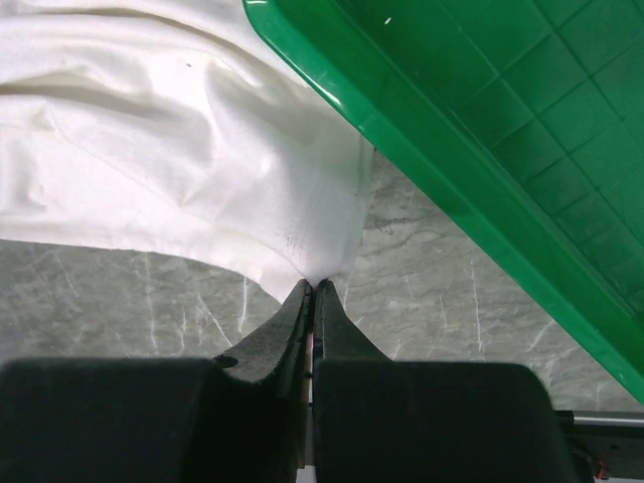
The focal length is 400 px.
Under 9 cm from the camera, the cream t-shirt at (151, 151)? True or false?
False
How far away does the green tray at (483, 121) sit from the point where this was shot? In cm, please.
19.5 cm
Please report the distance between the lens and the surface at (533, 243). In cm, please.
18.7 cm
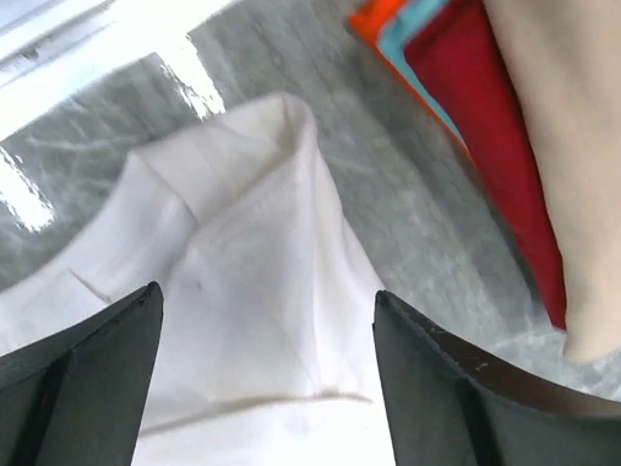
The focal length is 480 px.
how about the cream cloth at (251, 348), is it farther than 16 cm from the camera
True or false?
True
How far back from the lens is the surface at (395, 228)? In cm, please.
27.7 cm
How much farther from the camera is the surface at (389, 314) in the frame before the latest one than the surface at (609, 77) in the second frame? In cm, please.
11.8 cm
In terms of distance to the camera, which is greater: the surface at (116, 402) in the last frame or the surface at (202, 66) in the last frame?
The surface at (202, 66) in the last frame
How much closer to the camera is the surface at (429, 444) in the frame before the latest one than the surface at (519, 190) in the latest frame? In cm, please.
18.5 cm
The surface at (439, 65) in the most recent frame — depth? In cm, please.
18.1 cm
